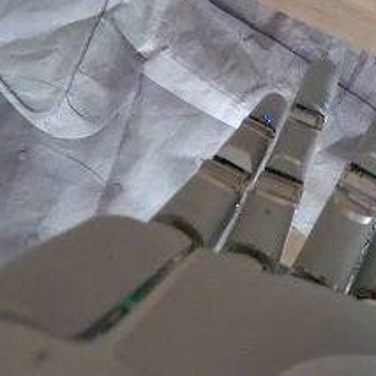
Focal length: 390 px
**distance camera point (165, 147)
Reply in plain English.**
Somewhere near 531 mm.

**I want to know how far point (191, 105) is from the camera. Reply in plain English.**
514 mm.

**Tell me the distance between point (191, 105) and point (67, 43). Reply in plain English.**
~142 mm

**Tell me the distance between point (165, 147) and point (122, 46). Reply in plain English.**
Around 115 mm.

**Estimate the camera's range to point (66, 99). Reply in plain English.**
Point (66, 99) sits about 527 mm away.

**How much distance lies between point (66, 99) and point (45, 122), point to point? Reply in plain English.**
About 33 mm apart.

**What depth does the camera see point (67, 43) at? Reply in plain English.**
Maybe 519 mm.

